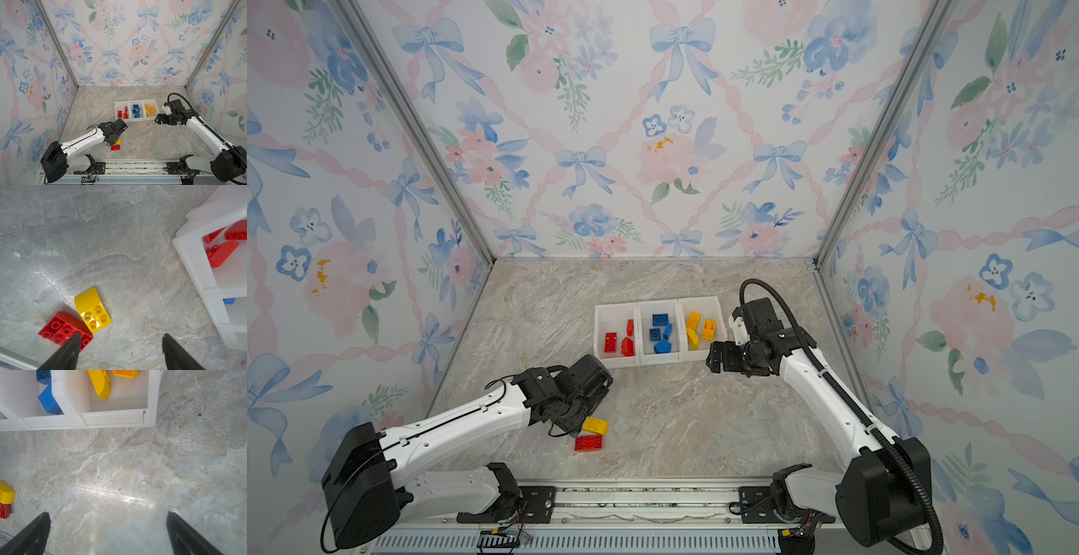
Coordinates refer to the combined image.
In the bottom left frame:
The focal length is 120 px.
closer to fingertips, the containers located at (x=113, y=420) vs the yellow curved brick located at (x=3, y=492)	the containers
